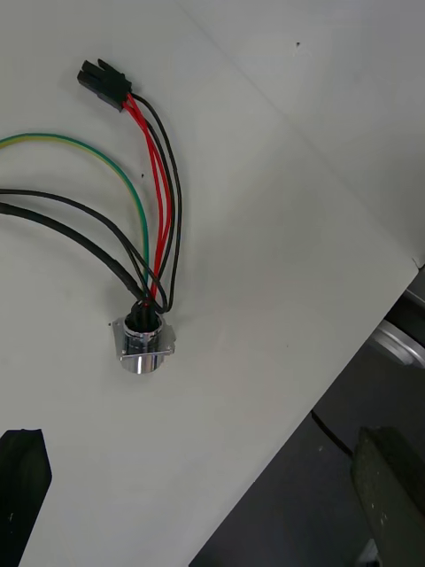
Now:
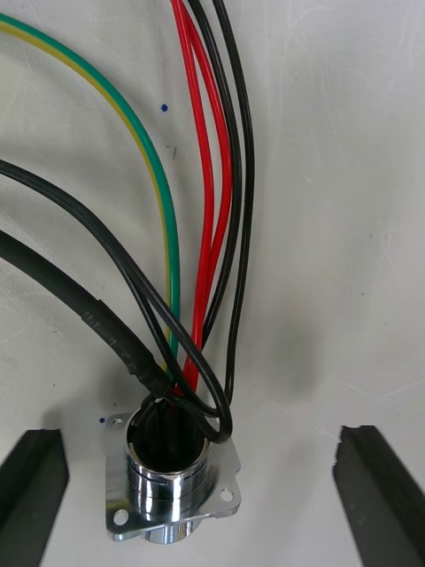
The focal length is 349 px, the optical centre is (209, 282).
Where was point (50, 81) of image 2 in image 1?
[91, 164]
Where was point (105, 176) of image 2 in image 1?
[114, 205]
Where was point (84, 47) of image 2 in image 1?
[106, 150]
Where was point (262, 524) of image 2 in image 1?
[190, 384]
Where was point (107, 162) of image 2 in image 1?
[115, 199]
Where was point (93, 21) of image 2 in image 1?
[110, 139]
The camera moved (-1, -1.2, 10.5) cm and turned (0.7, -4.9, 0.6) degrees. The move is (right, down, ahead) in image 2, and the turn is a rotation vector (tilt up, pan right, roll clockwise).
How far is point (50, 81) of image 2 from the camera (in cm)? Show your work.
Same point in image 1: (91, 164)
Lens distortion: small
Without the rotation = (91, 164) rotated by (-0.7, 4.9, -0.6) degrees = (123, 173)
Disparity in y = 173 - 81 = 92 px
Pixels from centre = 173 - 282 = -109 px
Depth = (focal length * move down - pixels from centre * move ahead) / disparity = (349 * (-1.2) - (-109) * 10.5) / 92 = (-418.8 - (-1144.5)) / 92 = 725.7 / 92 = 7.9 cm
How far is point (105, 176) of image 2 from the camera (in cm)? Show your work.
Same point in image 1: (114, 205)
Lens distortion: small
Without the rotation = (114, 205) rotated by (-0.7, 4.9, -0.6) degrees = (145, 212)
Disparity in x = 145 - 105 = 40 px
Pixels from centre = 145 - 209 = -64 px
Depth = (focal length * move right - pixels from centre * move ahead) / disparity = (349 * (-1) - (-64) * 10.5) / 40 = (-349 - (-672)) / 40 = 323 / 40 = 8.1 cm
